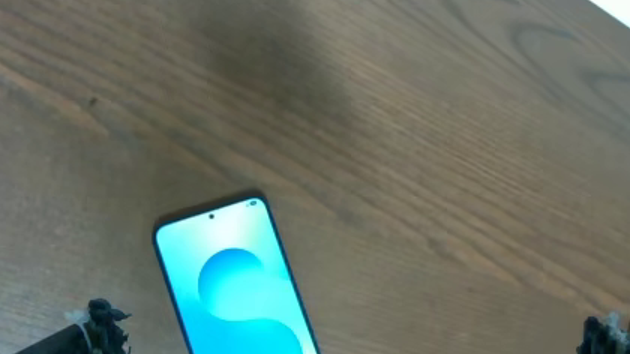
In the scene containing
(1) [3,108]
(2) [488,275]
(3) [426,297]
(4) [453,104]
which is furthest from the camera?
(4) [453,104]

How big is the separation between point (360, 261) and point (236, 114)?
0.137 m

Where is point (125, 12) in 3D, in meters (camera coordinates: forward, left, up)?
(0.334, 0.125, 0.109)

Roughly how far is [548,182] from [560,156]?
0.112 ft

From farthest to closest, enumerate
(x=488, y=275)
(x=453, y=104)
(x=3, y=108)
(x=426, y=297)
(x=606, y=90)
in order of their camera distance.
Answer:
(x=606, y=90) > (x=453, y=104) > (x=488, y=275) > (x=426, y=297) > (x=3, y=108)

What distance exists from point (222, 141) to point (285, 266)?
0.309 ft

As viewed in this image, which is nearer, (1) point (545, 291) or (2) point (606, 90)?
(1) point (545, 291)

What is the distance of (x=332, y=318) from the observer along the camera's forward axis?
1.105ft

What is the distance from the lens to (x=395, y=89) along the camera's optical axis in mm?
401

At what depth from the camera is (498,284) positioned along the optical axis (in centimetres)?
39.6

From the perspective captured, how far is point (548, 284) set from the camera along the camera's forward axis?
1.364 ft

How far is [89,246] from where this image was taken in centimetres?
29.4

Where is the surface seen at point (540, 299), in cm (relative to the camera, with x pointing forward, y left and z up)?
(40.8, -19.7, -10.7)

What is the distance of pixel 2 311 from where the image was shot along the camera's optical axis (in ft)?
0.893

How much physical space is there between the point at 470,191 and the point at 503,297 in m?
0.093

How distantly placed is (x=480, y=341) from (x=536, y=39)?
307mm

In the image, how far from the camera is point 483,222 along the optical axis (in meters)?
0.404

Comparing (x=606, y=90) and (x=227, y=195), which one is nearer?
(x=227, y=195)

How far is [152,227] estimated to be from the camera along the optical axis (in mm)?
309

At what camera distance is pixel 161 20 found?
0.342m

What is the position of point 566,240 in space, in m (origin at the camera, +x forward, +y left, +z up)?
(0.435, -0.234, -0.059)

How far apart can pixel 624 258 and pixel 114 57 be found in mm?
484

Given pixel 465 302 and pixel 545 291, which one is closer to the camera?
pixel 465 302
